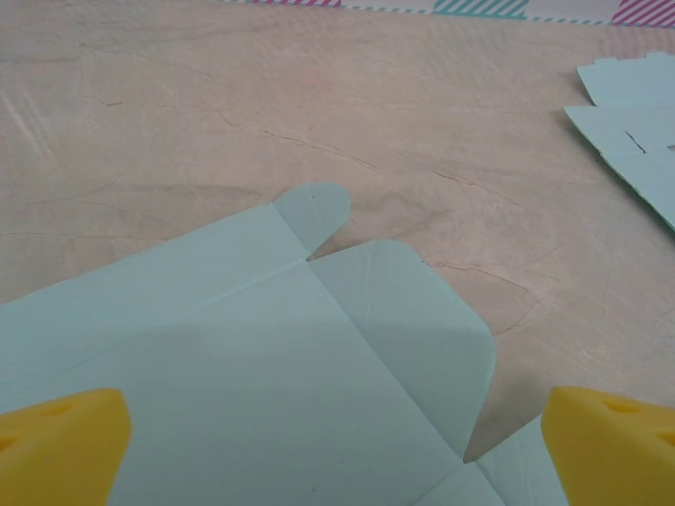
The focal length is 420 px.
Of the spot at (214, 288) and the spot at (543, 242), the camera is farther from the spot at (543, 242).
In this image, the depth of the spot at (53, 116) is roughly 0.241 m.
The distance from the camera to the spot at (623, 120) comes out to 0.278 m.
